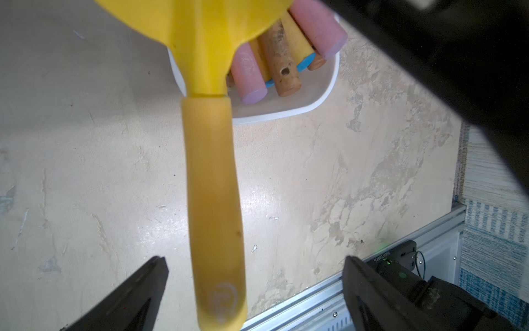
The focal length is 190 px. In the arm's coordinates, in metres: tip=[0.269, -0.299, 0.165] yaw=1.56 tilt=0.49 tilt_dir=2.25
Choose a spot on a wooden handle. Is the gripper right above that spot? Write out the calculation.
Wooden handle: pixel (272, 39)
Spot straight below the gripper: (210, 185)
Offset right in the image ~ 0.042 m
Offset up in the image ~ 0.131 m
Image right, in the arm's axes = (cos(yaw), sin(yaw)) = (cos(1.56), sin(1.56)) = (0.011, 1.000)
Image up, in the arm's axes = (-sin(yaw), cos(yaw)) = (-1.000, 0.011)
Move = offset right * image right + offset up * image up = 0.042 * (0.011, 1.000) + 0.131 * (-1.000, 0.011) = (-0.131, 0.043) m
Goal = tip + move = (0.269, -0.299) + (-0.131, 0.043) = (0.138, -0.256) m
Distance to move = sqrt((-0.131)**2 + 0.043**2) = 0.138 m
Lined up (within 0.02 m)? 0.138 >= 0.02, so no
